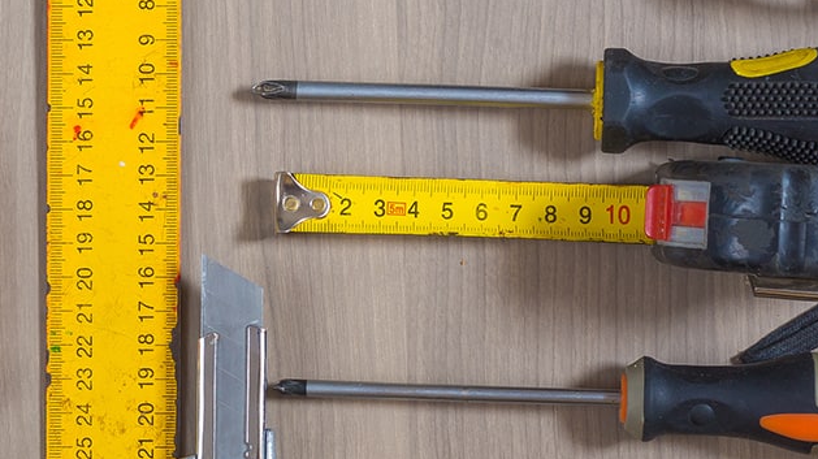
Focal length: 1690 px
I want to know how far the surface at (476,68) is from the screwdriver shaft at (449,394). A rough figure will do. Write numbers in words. Ten centimetres
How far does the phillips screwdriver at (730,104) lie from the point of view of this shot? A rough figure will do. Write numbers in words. Forty-seven centimetres
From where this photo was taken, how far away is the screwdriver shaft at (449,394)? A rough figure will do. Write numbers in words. Fifty-one centimetres
